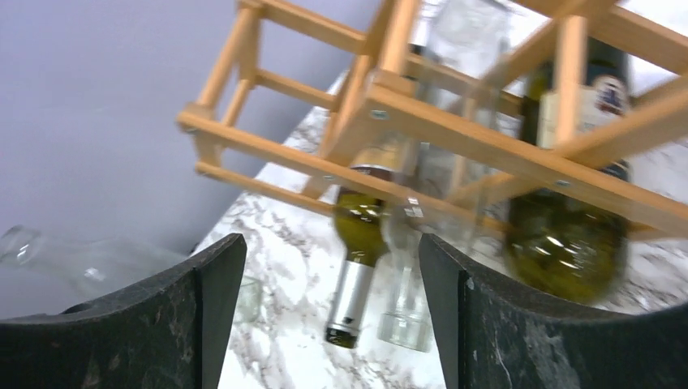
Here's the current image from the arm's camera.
1. I'd like the distance from the camera to the wooden wine rack at (x=487, y=134). [inches] Just the number.
6.7
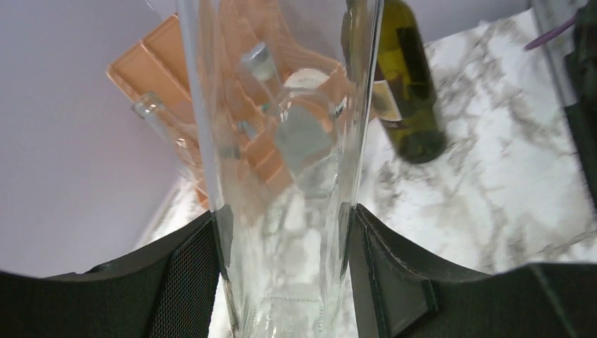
2. I'd like the distance from the camera to pixel (x=103, y=61). [inches] Just the number.
25.5
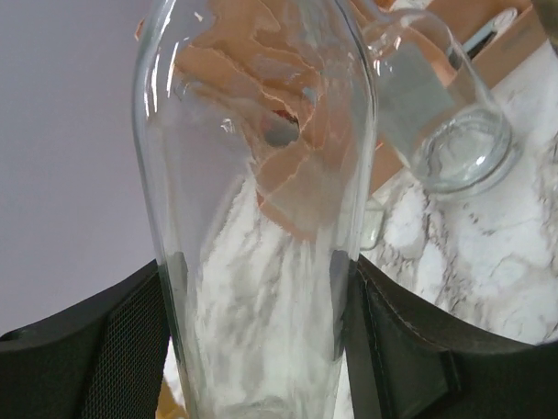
3. I'd like the distance from the camera to pixel (x=111, y=76). [inches] Just the number.
24.6
